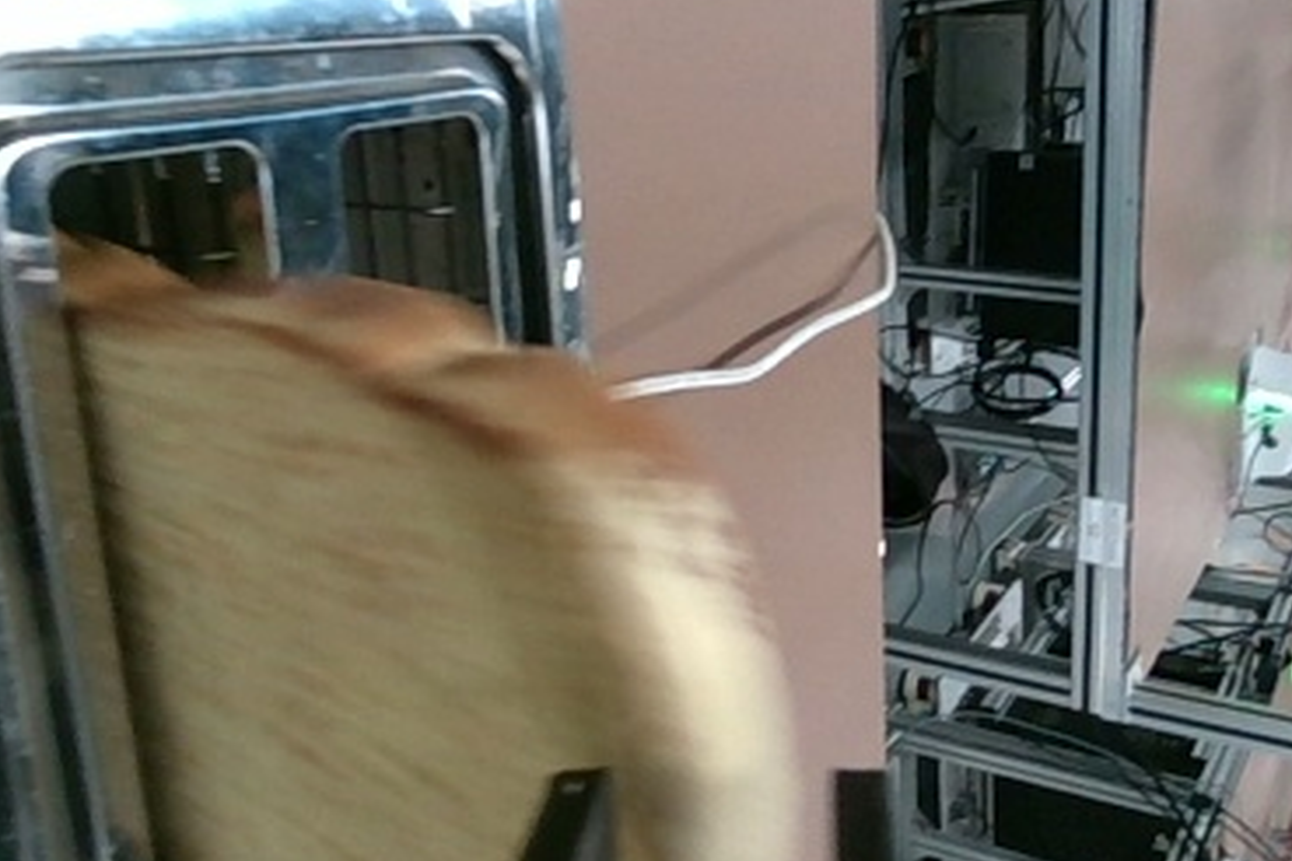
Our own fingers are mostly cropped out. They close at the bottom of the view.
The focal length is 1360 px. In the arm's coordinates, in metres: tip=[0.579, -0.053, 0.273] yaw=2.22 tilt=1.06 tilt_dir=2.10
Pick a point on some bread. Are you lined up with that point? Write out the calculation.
Bread: pixel (428, 579)
Spot straight below the gripper: (494, 767)
Offset right in the picture ≈ -0.003 m
Offset up in the picture ≈ 0.026 m
Picture right, in the arm's axes = (cos(yaw), sin(yaw)) = (cos(2.22), sin(2.22)) = (-0.605, 0.797)
Picture up, in the arm's axes = (-sin(yaw), cos(yaw)) = (-0.797, -0.605)
Move = offset right * picture right + offset up * picture up = -0.003 * (-0.605, 0.797) + 0.026 * (-0.797, -0.605) = (-0.019, -0.018) m
Goal = tip + move = (0.579, -0.053) + (-0.019, -0.018) = (0.560, -0.071) m
Length of the move = sqrt((-0.019)^2 + (-0.018)^2) = 0.026 m
Lined up (within 0.02 m)? 0.026 >= 0.02, so no
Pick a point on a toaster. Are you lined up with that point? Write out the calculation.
Toaster: pixel (218, 19)
Spot straight below the gripper: (494, 767)
Offset right in the picture ≈ 0.016 m, ignoring height (the point only appears left of the landing spot because of the viewpoint)
Offset up in the picture ≈ 0.099 m
Picture right, in the arm's axes = (cos(yaw), sin(yaw)) = (cos(2.22), sin(2.22)) = (-0.605, 0.797)
Picture up, in the arm's axes = (-sin(yaw), cos(yaw)) = (-0.797, -0.605)
Move = offset right * picture right + offset up * picture up = 0.016 * (-0.605, 0.797) + 0.099 * (-0.797, -0.605) = (-0.089, -0.047) m
Goal = tip + move = (0.579, -0.053) + (-0.089, -0.047) = (0.490, -0.100) m
Length of the move = sqrt((-0.089)^2 + (-0.047)^2) = 0.101 m
Lined up (within 0.02 m)? 0.101 >= 0.02, so no
